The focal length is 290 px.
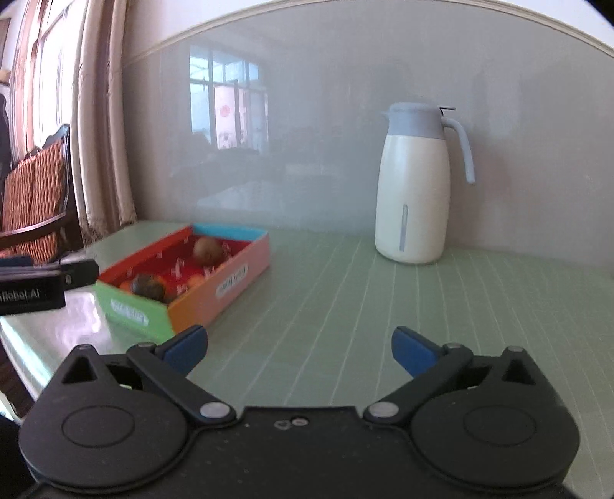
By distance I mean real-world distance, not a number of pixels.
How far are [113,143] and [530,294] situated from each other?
104.3cm

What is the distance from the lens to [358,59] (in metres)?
0.451

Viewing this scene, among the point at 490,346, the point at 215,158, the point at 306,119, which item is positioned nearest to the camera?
the point at 490,346

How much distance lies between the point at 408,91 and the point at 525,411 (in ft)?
1.831

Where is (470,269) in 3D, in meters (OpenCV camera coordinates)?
(0.283, 0.013, 0.422)

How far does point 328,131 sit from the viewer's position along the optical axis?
1.753ft

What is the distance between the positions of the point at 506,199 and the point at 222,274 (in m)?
0.531

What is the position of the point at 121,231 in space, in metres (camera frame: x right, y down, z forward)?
(-0.500, -0.084, 0.676)

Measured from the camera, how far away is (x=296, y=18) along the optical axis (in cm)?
44.6

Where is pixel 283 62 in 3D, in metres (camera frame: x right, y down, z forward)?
(-0.040, -0.424, 0.501)

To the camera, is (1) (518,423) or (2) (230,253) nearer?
(1) (518,423)

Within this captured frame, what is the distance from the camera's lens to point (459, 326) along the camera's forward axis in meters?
0.300

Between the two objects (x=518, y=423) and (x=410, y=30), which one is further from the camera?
(x=410, y=30)

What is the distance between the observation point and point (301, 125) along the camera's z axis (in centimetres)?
54.8

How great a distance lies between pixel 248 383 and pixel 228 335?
0.079 m

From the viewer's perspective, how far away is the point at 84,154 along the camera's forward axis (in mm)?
615

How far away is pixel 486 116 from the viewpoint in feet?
1.334

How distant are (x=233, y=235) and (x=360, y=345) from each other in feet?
0.952

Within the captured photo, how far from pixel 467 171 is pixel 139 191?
87.7cm

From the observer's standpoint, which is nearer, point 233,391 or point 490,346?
point 233,391

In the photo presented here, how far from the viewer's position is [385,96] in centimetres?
46.6

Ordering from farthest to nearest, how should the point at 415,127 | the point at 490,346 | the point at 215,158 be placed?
the point at 215,158 → the point at 415,127 → the point at 490,346

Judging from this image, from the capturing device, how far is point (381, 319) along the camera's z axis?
0.326 meters
